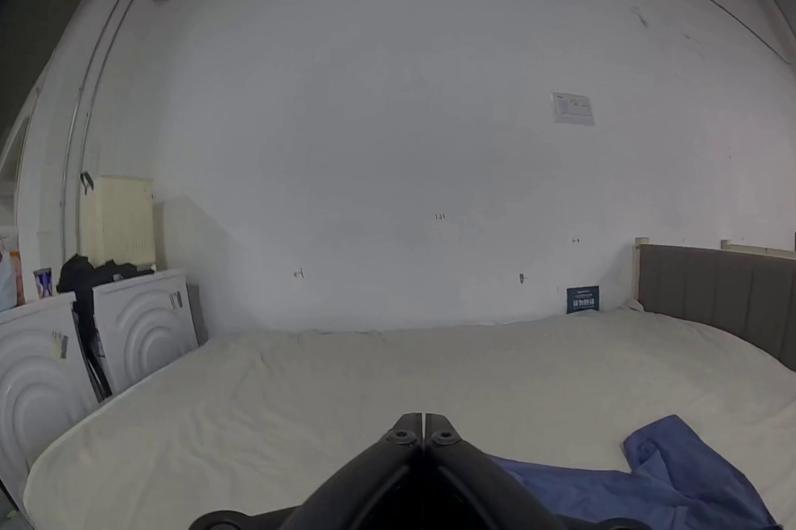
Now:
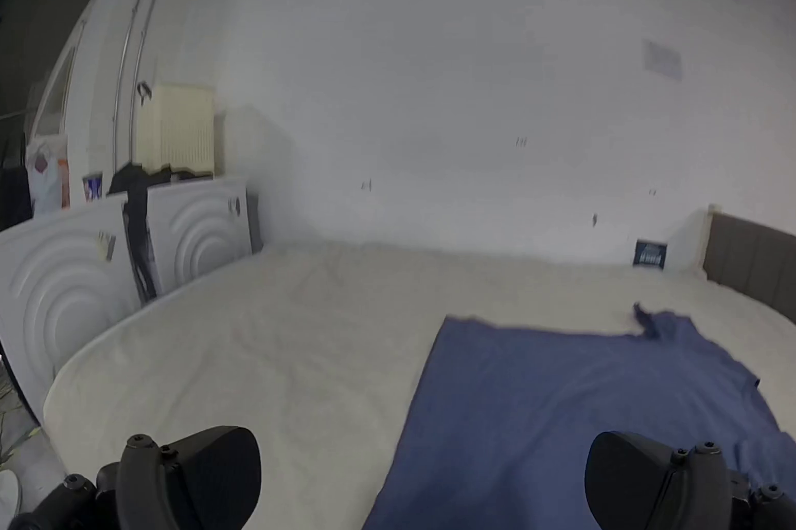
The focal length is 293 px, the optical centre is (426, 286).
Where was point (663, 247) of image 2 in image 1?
[595, 289]
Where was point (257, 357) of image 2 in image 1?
[203, 460]
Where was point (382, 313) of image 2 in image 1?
[313, 409]
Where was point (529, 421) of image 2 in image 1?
hidden
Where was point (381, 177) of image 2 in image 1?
[311, 264]
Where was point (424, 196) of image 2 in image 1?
[353, 279]
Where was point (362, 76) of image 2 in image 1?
[286, 164]
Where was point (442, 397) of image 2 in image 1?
hidden
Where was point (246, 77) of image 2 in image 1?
[181, 165]
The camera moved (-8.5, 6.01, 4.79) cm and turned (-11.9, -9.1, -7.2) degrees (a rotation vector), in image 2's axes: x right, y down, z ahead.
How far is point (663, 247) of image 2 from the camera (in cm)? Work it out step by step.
Match in image 1: (595, 289)
Lens distortion: too large to triangulate
Estimated depth: about 104.1 cm
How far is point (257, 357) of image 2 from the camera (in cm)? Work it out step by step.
Match in image 1: (203, 460)
Lens distortion: too large to triangulate
Estimated depth: about 44.7 cm
